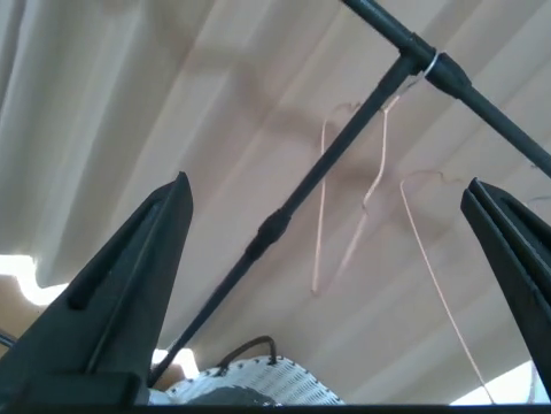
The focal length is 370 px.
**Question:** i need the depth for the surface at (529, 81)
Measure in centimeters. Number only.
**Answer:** 64

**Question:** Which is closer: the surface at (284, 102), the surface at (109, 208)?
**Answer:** surface at (284, 102)

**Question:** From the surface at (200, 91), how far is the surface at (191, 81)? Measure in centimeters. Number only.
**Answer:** 3

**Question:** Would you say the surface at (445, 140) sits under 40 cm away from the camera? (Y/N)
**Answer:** N

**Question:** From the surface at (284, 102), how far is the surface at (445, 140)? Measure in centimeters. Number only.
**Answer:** 33

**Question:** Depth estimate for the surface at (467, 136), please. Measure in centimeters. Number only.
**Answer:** 71

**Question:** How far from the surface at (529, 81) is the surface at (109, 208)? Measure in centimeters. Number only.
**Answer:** 92

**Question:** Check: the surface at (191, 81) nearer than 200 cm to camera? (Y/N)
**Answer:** Y

